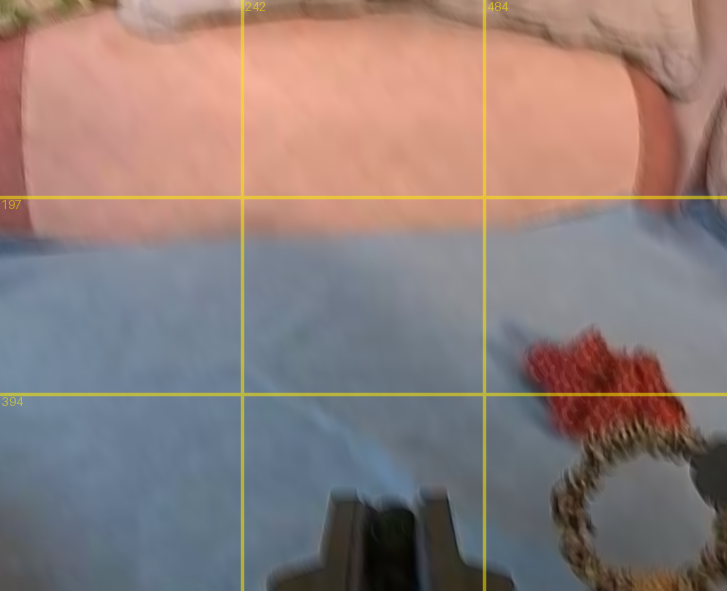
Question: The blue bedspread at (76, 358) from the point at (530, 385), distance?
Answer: Roughly 270 mm.

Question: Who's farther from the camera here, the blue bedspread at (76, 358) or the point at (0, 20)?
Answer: The point at (0, 20).

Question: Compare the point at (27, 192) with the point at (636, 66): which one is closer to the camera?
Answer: It's the point at (27, 192).

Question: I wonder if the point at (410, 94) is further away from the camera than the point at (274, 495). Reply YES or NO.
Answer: YES

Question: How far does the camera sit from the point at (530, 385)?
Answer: Maybe 392 mm.

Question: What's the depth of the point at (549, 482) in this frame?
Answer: 317 mm or so.

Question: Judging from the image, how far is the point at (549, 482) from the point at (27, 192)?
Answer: 432 mm

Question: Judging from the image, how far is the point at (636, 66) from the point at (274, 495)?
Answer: Just about 673 mm.

